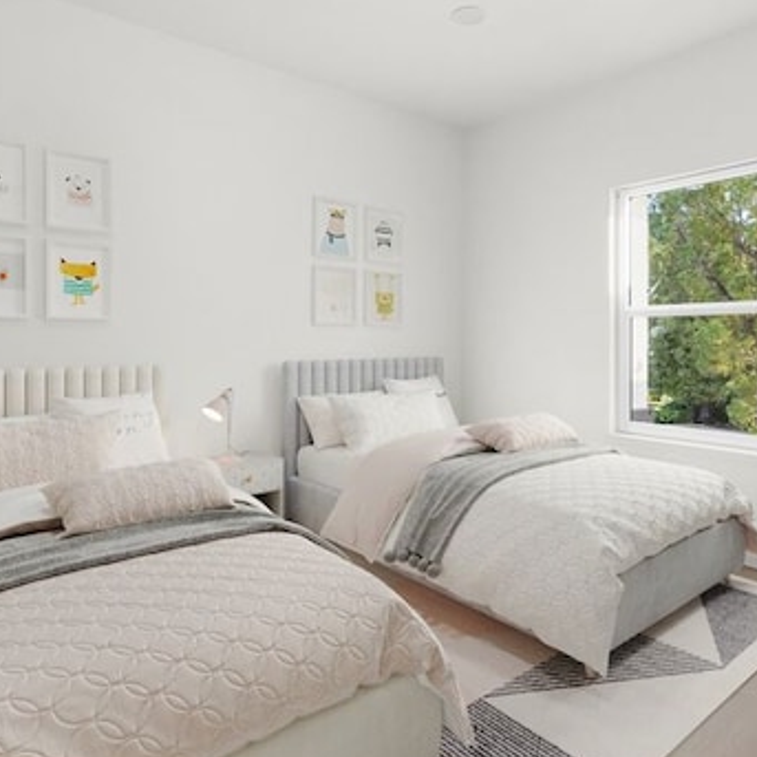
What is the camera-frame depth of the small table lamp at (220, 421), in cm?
338.7
